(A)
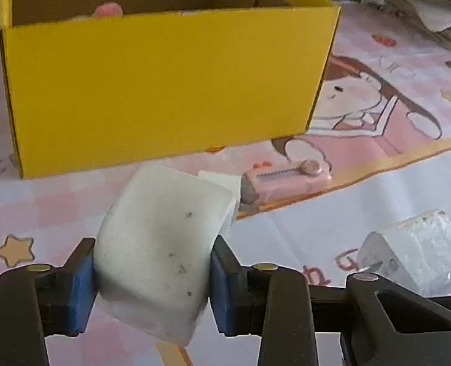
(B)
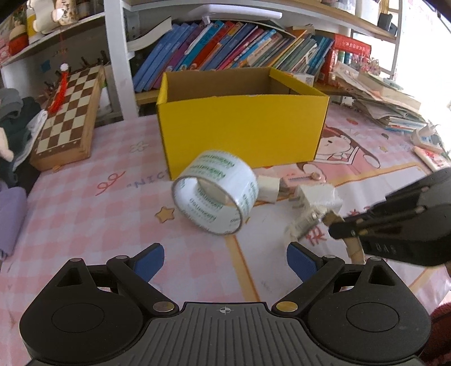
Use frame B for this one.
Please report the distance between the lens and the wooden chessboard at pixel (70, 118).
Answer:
~333 mm.
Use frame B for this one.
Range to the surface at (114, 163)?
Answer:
~337 mm.
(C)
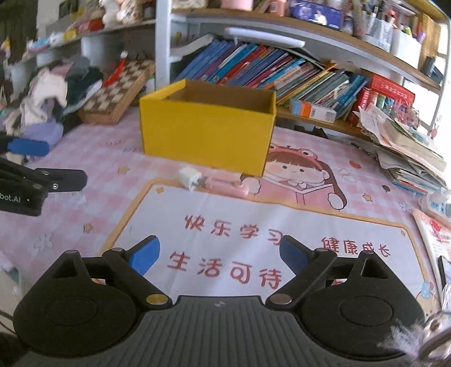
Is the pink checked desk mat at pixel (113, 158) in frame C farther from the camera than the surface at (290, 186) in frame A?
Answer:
Yes.
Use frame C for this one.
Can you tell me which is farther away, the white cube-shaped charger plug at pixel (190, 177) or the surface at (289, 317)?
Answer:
The white cube-shaped charger plug at pixel (190, 177).
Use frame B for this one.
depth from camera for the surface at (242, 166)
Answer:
~201 mm.
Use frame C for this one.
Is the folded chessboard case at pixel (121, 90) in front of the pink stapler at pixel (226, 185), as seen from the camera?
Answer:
No.
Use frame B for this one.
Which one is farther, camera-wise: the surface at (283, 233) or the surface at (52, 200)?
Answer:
The surface at (52, 200).
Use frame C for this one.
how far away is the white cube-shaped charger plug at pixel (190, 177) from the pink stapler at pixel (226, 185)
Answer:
~57 mm.
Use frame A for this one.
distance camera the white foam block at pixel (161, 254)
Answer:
~135 mm.
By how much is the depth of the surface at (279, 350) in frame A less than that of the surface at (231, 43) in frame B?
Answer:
408 mm.
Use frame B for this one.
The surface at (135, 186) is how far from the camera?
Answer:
~295 mm.
